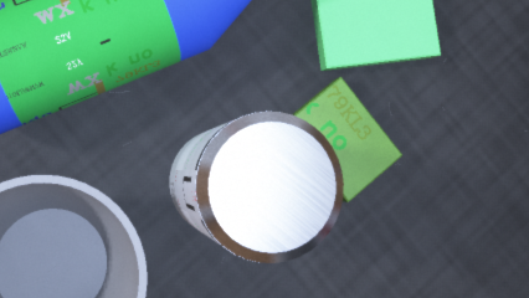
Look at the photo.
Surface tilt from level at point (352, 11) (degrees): 0
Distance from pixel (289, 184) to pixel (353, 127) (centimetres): 14
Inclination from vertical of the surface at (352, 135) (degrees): 90
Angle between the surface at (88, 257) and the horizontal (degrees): 0
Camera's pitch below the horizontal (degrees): 79
